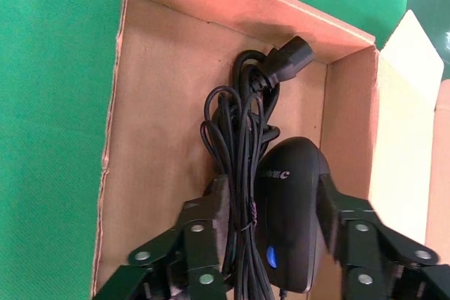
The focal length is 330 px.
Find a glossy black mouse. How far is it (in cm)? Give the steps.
Location: (288, 213)
Edges: (280, 290), (293, 138)
Size in the image = √((293 − 280)² + (290 − 138)²) = 153 px
Physical size ≈ 9.2 cm
Distance = focal length × physical size ÷ size in the image = 330 × 9.2 ÷ 153 = 19.8 cm
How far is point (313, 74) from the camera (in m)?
0.26
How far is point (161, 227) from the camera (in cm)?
20.2
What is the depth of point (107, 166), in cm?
18.5
